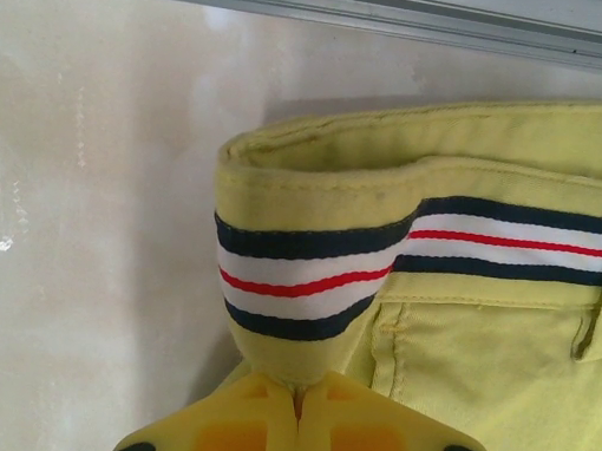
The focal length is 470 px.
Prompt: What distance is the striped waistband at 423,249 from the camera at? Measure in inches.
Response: It's about 4.4 in away.

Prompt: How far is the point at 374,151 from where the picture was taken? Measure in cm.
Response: The point at 374,151 sits about 10.3 cm away.

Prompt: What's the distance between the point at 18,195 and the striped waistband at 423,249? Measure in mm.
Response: The distance is about 88 mm.

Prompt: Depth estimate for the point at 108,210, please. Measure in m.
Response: Looks like 0.096 m.

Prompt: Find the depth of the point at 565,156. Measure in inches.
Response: It's roughly 4.7 in from the lens.

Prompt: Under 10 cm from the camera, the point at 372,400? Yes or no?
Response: yes

